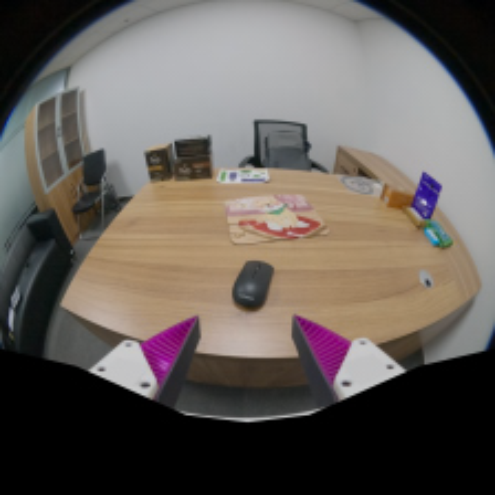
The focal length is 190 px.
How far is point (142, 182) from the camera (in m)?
1.964
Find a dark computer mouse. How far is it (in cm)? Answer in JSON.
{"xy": [250, 286], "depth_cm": 32.2}
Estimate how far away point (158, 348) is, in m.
0.101
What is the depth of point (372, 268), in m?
0.387
